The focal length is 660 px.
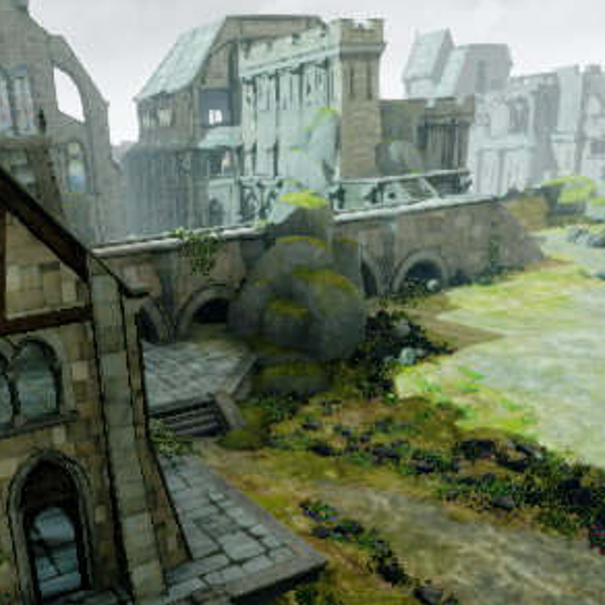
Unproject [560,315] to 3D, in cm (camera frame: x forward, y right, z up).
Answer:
(3627, 1213, -86)

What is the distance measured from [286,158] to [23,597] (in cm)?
4462

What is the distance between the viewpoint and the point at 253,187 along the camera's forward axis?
6131 centimetres

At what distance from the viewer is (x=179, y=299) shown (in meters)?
33.7

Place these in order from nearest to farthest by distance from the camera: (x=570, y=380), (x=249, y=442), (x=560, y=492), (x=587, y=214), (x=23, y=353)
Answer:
(x=23, y=353), (x=560, y=492), (x=249, y=442), (x=570, y=380), (x=587, y=214)

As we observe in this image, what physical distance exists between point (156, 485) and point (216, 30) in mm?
57719

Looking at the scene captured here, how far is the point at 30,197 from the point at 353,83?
43061 mm

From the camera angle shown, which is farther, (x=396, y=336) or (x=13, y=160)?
(x=396, y=336)

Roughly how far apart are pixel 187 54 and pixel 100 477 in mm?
60842

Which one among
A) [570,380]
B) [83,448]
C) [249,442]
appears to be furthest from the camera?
[570,380]

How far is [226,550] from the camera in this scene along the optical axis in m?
15.8

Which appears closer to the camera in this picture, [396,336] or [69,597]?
[69,597]

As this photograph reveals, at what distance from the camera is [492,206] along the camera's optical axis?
4608cm

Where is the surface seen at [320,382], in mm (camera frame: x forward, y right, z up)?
(29592, 526, -3550)

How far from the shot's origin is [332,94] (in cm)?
5195

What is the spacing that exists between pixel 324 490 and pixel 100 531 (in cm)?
893

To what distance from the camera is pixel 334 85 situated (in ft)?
169

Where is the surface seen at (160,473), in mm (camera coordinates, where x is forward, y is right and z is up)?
(14323, -3220, -3848)

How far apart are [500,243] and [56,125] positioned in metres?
39.7

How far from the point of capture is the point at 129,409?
1352 cm

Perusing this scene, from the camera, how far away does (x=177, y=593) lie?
14050 mm

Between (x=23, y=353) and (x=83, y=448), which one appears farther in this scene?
(x=23, y=353)

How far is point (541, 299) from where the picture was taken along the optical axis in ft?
130
